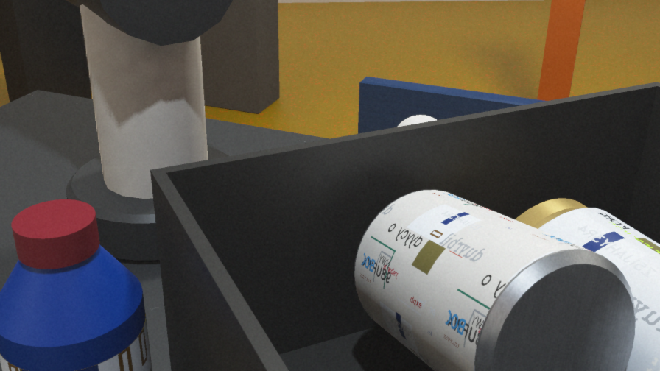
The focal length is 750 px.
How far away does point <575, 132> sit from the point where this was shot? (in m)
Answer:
Somewhere near 0.423 metres.
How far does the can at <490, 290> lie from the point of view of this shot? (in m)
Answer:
The can at <490, 290> sits about 0.269 metres away.
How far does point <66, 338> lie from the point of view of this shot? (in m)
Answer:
Point <66, 338> sits about 0.274 metres away.
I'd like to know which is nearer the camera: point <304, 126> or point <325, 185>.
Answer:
It looks like point <325, 185> is nearer.
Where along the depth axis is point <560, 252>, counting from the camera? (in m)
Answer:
The camera is 0.271 metres from point <560, 252>.
